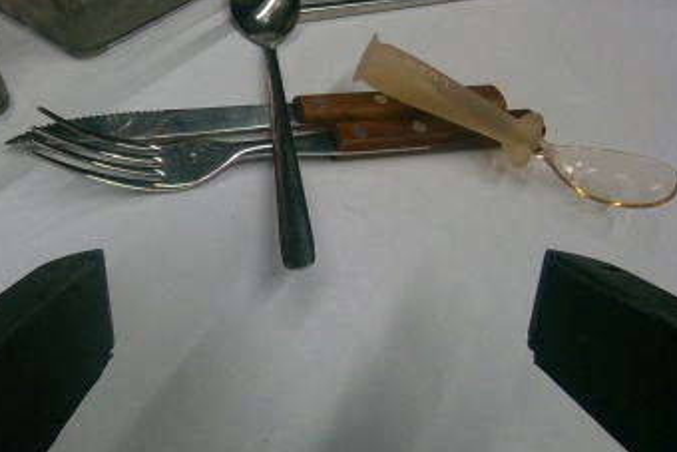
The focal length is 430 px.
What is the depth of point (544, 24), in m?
0.262
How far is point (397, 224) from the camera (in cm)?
15.9
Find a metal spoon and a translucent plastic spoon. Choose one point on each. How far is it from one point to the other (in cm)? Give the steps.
Metal spoon: pixel (267, 30), depth ≈ 21.3 cm
Translucent plastic spoon: pixel (622, 180), depth ≈ 16.7 cm
Gap in the image plane ≈ 16.0 cm
Depth gap = 21.3 - 16.7 = 4.6 cm
Total distance = sqrt(gap in the image plane^2 + depth gap^2) = sqrt(16.0^2 + 4.6^2) = 16.6 cm
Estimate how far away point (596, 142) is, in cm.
20.1
